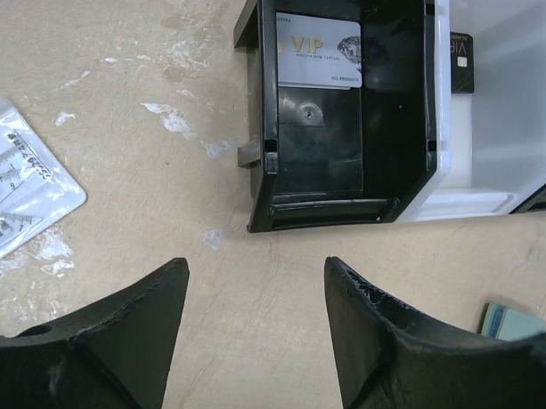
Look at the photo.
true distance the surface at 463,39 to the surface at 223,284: 0.312 meters
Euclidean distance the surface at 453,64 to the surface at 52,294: 0.384 meters
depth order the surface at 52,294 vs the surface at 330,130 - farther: the surface at 330,130
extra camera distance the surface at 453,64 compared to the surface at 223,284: 0.046 meters
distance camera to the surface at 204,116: 0.264 meters
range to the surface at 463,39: 0.321 meters
